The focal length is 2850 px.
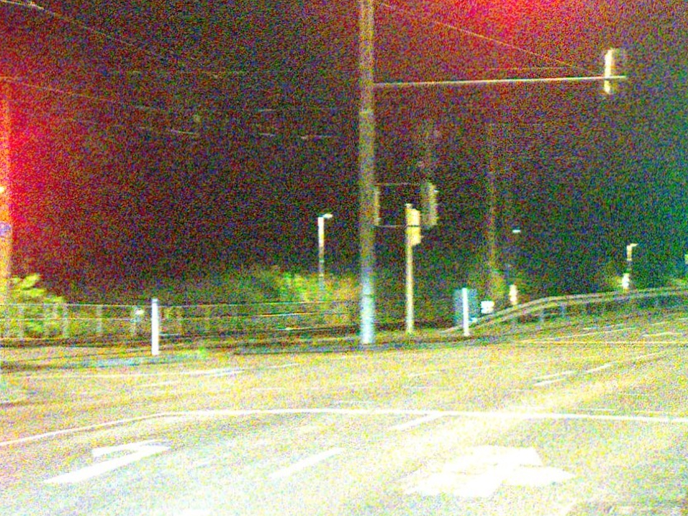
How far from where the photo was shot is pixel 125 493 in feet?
63.2

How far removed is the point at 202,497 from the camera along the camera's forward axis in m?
18.8

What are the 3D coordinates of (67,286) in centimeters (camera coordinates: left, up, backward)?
(769, -77, -7902)

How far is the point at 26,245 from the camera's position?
7963cm

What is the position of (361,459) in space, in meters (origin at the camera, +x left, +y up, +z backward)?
(-0.15, -1.60, -22.77)

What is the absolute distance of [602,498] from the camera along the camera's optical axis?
19.6 m

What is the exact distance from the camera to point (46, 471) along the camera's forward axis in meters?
21.4

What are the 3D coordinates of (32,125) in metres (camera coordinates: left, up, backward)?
(8.74, 3.72, -79.75)

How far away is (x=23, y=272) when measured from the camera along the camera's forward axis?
261 feet

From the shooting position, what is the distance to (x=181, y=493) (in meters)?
19.3

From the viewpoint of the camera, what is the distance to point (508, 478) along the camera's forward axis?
20.9m

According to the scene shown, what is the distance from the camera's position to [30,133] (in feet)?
262
